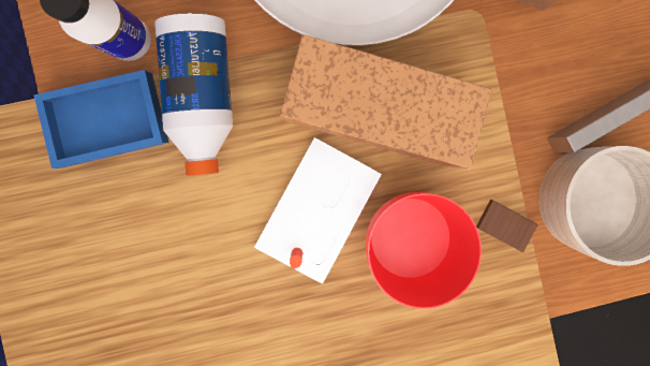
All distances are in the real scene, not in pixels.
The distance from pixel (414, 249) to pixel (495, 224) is 9 cm.
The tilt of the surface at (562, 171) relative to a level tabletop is 88 deg.
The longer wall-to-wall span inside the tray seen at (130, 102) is 9 cm.
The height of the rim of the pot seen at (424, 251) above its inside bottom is 7 cm.
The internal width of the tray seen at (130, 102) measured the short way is 6 cm.
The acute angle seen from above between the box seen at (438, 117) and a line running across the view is 15 deg.
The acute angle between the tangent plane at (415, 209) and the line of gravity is 90 deg.
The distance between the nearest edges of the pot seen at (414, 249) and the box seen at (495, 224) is 3 cm.
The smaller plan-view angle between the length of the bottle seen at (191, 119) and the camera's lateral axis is 85 deg.
